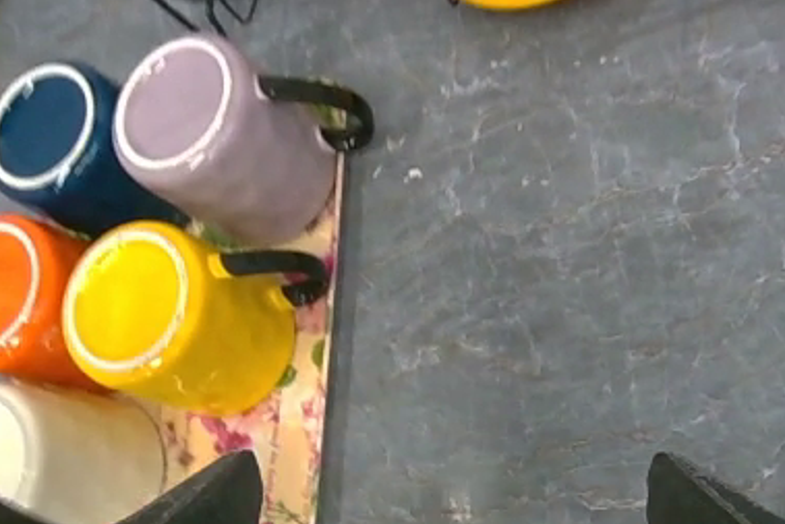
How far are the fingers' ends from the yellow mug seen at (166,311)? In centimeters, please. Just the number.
26.5
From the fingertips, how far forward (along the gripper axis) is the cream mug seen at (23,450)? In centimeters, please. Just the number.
13.5
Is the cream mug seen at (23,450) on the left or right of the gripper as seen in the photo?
left
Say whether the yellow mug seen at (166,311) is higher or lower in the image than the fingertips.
higher
